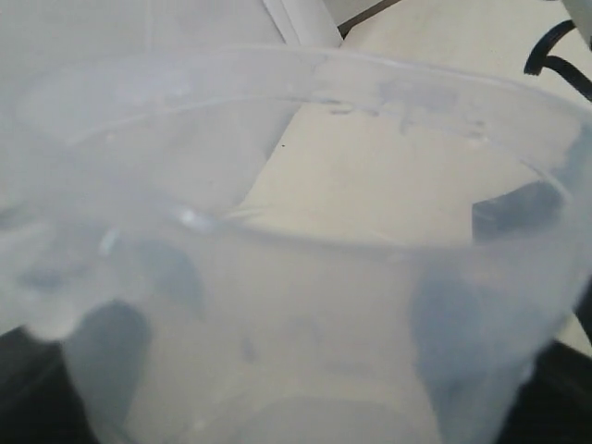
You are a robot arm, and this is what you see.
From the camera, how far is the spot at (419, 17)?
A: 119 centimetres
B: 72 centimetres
B: 72 centimetres
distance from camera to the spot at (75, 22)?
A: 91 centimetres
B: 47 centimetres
B: 47 centimetres
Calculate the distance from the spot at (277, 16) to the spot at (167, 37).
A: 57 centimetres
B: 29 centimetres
B: 29 centimetres
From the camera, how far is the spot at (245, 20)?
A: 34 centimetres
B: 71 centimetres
B: 71 centimetres
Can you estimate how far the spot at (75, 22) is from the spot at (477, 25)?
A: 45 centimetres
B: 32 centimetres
A: 45 centimetres
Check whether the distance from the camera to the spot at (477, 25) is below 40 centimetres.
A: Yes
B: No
B: No
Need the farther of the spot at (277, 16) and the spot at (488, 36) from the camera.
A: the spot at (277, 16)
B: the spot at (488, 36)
A: the spot at (277, 16)
